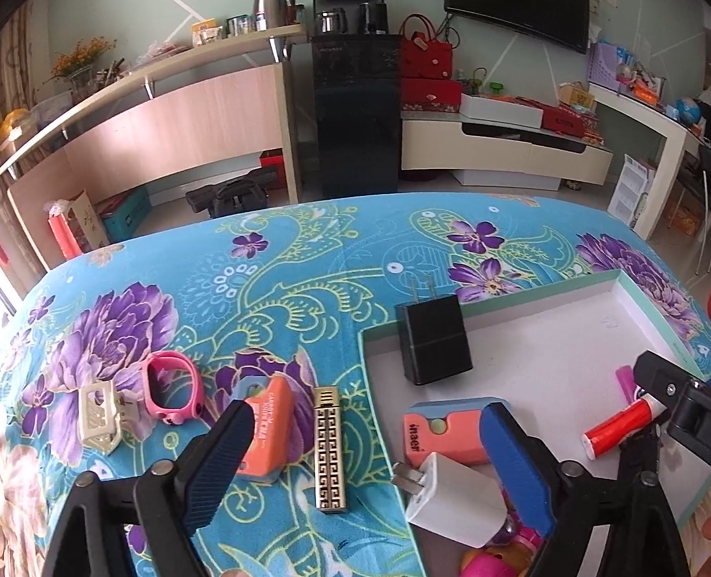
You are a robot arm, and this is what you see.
- distance camera to pixel (481,223): 34 centimetres.
- the white charger depth (from camera): 11 centimetres.
- gold patterned lighter (x, y): (330,448)
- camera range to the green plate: Not visible.
- depth offset pixel (420,159) relative to pixel (586,397): 105 centimetres.
- sensor-to-flowery cloth seen at (258,290) distance: 27 centimetres.
